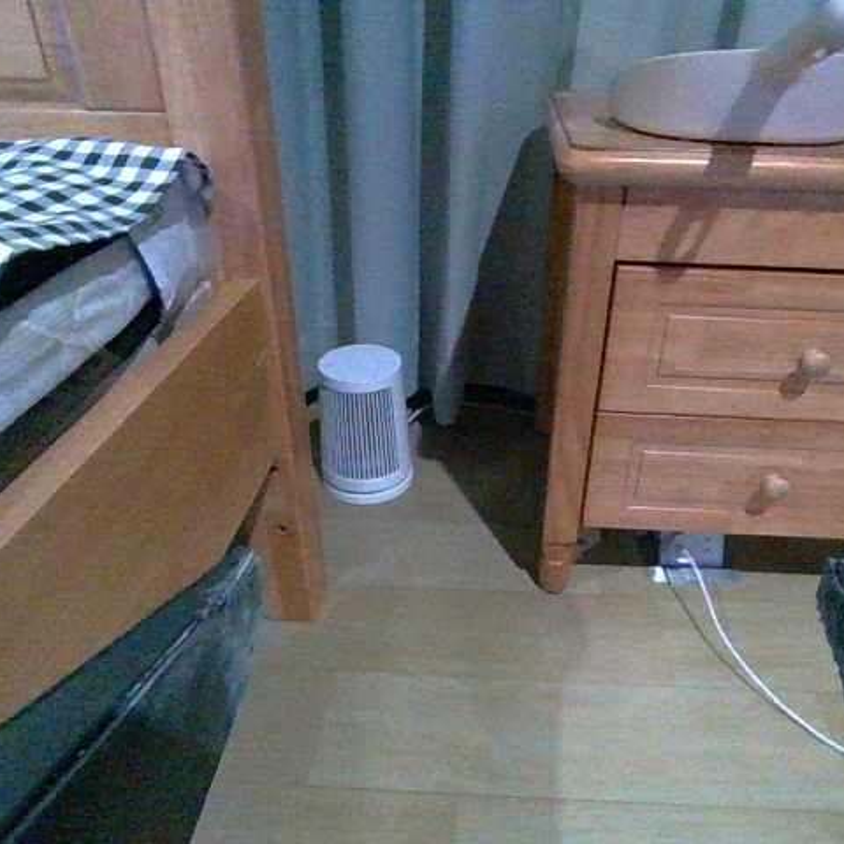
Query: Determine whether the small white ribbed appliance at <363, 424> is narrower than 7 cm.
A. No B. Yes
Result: A. No
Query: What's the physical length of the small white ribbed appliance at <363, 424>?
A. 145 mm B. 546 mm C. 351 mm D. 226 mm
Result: D. 226 mm
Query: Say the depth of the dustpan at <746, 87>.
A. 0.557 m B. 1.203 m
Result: A. 0.557 m
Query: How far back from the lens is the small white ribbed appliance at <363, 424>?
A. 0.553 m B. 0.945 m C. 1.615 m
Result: B. 0.945 m
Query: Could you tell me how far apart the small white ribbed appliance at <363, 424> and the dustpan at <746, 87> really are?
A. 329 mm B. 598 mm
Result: B. 598 mm
